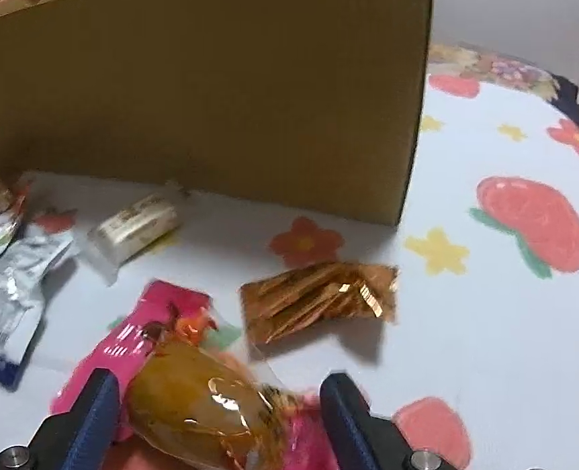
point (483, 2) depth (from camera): 63 in
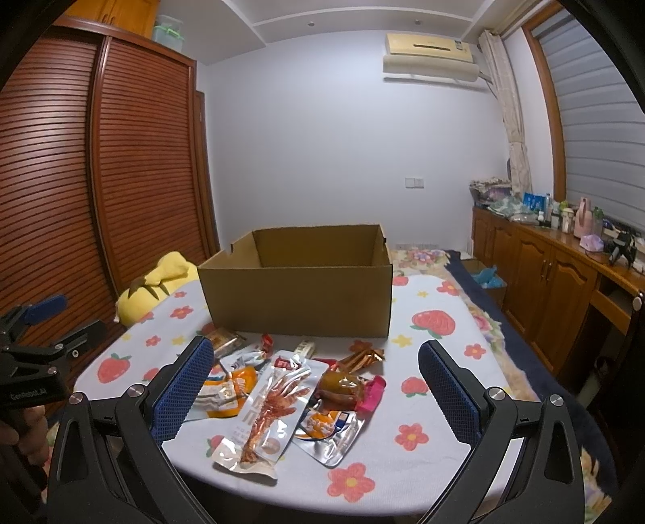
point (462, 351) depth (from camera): 12 in
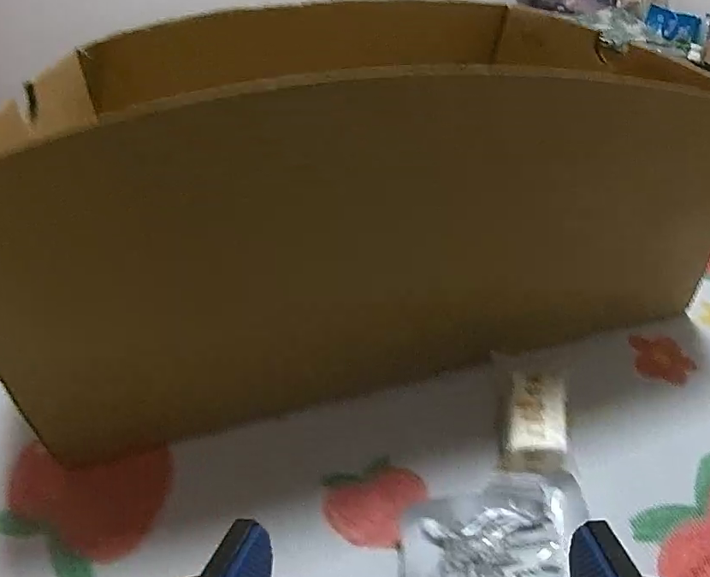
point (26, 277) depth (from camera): 5 in
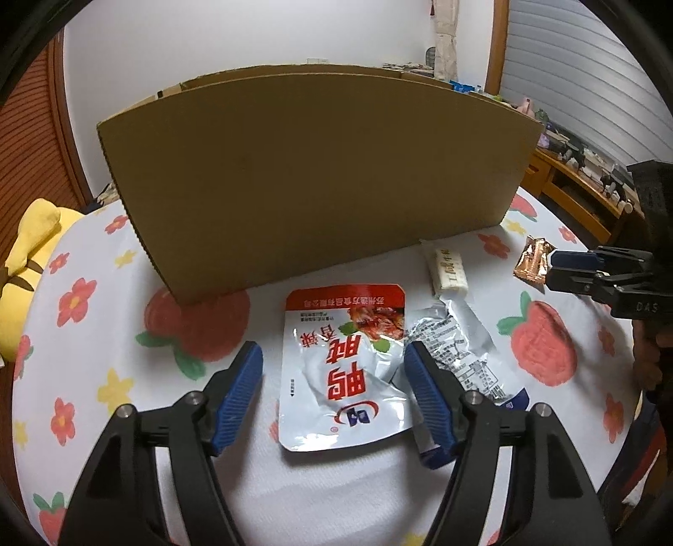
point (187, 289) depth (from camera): 5 in
